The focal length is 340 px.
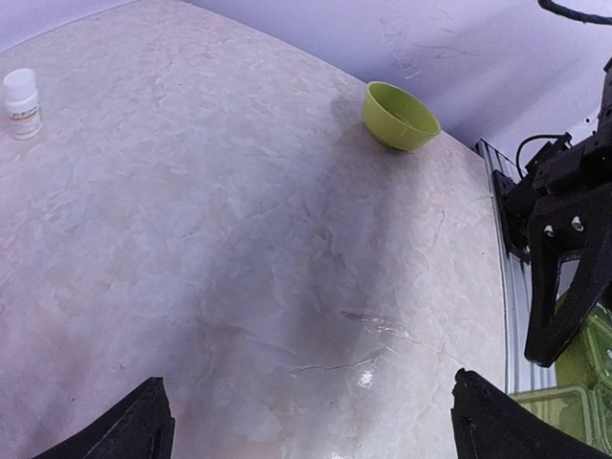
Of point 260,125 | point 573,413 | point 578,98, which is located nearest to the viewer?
point 573,413

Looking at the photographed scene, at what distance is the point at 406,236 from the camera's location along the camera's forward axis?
0.332 m

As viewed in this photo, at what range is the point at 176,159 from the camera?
278mm

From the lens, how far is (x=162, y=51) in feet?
1.255

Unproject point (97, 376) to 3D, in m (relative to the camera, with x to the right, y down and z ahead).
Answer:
(-0.121, 0.084, 0.156)

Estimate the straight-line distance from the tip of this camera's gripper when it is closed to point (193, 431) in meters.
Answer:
0.113

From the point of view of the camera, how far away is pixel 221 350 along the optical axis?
0.198 metres

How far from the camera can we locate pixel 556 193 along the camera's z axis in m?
0.134

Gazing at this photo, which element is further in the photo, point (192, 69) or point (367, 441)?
point (192, 69)

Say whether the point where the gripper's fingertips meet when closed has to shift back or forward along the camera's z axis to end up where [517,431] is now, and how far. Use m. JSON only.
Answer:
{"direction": "back", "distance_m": 0.037}

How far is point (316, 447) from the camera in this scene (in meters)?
0.180

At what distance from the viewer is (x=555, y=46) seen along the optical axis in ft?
1.443

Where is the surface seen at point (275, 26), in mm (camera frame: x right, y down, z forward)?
(-62, -408, 591)

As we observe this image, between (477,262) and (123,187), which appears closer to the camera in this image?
(123,187)

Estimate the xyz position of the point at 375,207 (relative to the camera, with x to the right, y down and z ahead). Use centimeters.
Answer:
(7.0, -2.3, 34.0)

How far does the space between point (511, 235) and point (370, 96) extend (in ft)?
0.876

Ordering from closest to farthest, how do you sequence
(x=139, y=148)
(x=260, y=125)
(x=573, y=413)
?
1. (x=573, y=413)
2. (x=139, y=148)
3. (x=260, y=125)

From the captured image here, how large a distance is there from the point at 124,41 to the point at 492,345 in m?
0.580

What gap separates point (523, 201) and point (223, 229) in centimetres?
42.1

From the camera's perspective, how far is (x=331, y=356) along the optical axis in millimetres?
224

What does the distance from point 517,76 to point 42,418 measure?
30.56 inches

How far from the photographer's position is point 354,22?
547mm

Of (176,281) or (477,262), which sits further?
(477,262)

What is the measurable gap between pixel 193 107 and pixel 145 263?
194 mm

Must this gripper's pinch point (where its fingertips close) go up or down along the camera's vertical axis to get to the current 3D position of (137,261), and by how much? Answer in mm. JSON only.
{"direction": "up", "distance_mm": 29}

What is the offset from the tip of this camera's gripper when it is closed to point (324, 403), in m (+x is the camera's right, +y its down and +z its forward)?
(0.010, 0.062, 0.106)

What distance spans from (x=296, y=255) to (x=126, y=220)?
134 millimetres
